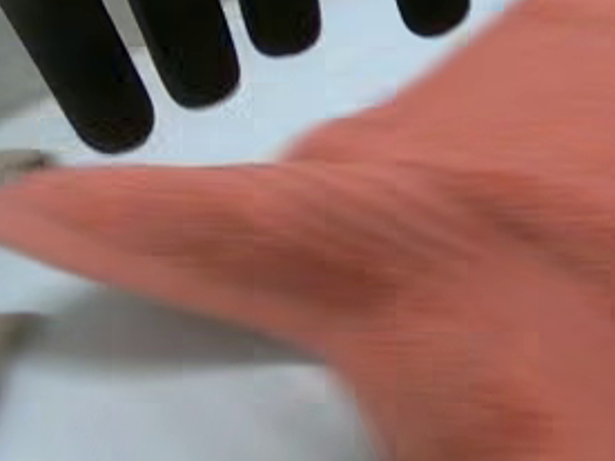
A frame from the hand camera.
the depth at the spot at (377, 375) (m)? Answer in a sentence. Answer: Relative to the camera, the spot at (377, 375) sits at a depth of 0.244 m.
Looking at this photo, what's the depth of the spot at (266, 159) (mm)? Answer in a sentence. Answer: From the viewpoint of this photo, the spot at (266, 159) is 419 mm away.
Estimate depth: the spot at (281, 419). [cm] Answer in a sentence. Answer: The distance between the lens and the spot at (281, 419) is 25.9 cm.
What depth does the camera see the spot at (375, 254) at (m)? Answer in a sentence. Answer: The spot at (375, 254) has a depth from the camera of 0.262 m.
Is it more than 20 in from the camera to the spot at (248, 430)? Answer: nope
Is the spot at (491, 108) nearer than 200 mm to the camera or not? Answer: nope
